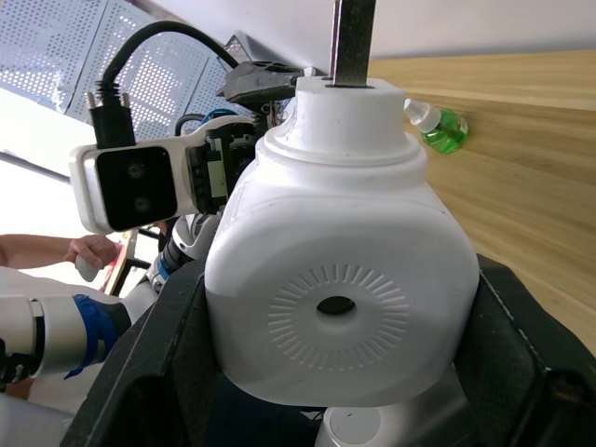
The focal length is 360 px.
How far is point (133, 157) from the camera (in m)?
0.17
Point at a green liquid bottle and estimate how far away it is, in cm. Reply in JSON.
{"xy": [443, 129], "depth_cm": 38.3}
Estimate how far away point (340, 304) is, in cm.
8.1
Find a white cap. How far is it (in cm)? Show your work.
Location: (425, 116)
Opposite edges: (414, 125), (426, 104)
Span in pixels = √((426 - 414)² + (125 - 104)²) = 24 px
Physical span ≈ 2.4 cm
Distance = focal length · physical span / span in pixels = 360 · 2.4 / 24 = 36.0 cm
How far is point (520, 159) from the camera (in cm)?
33.9
